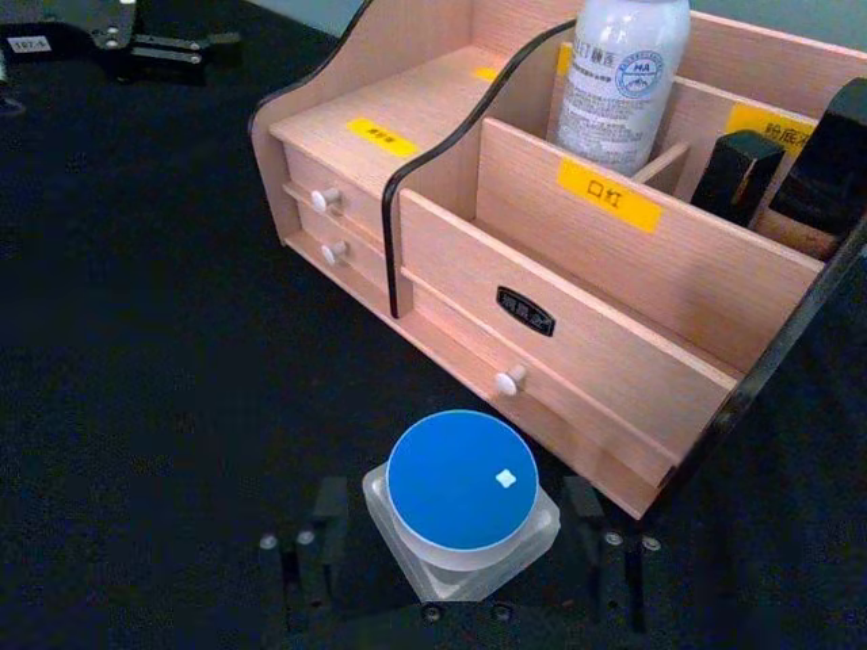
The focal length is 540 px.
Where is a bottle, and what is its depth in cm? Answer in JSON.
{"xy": [630, 41], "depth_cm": 20.2}
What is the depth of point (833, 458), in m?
0.248
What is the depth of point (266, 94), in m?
0.520
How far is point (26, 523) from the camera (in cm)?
23.7
